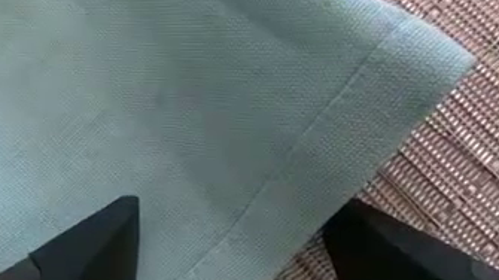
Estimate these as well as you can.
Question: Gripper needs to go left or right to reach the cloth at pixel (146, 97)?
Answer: Left, as far as I can tell.

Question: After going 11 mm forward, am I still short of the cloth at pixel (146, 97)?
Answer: Yes.

